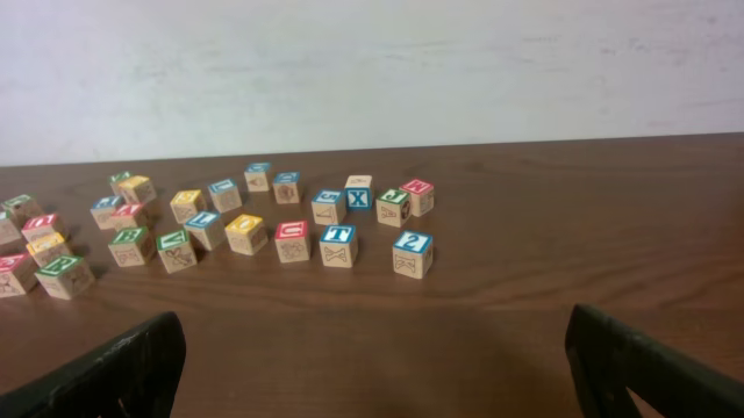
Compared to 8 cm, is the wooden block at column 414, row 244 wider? no
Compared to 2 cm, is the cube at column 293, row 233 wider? yes
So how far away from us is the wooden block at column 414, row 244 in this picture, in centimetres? 34.6
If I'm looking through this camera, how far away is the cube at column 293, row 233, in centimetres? 37.7
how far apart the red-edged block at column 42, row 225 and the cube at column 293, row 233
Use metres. 0.307
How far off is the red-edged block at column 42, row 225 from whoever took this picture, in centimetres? 43.1
